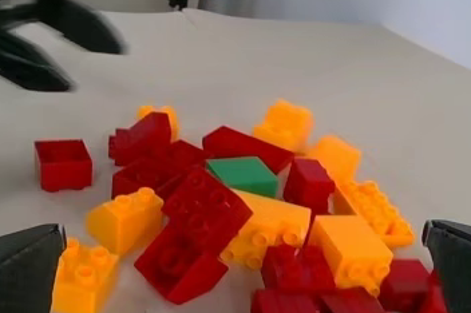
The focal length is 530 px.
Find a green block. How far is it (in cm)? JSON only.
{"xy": [244, 173], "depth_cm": 33.1}
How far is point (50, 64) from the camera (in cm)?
33.1
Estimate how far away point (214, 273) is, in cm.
27.6
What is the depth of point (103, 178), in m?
0.356
